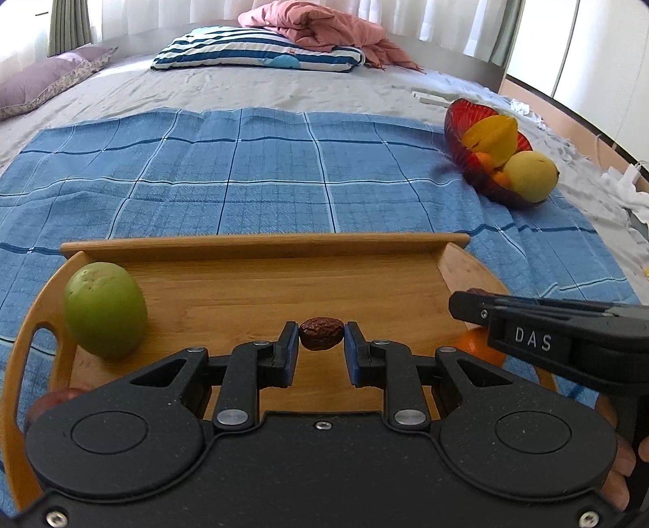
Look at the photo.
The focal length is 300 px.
**Locate a blue checked cloth and estimate the distance from the camera (meters).**
(264, 174), 0.330 meters

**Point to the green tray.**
No green tray in this image

**Please compute the straight-line distance between the striped pillow located at (252, 55) and pixel (452, 375). [meters] Number only.**
0.982

**How far into the scene is the green fruit located at (104, 308), counting from the camera in meters? Number only.**
0.134

**Is a wrinkled red date in the frame? Reply YES or NO.**
YES

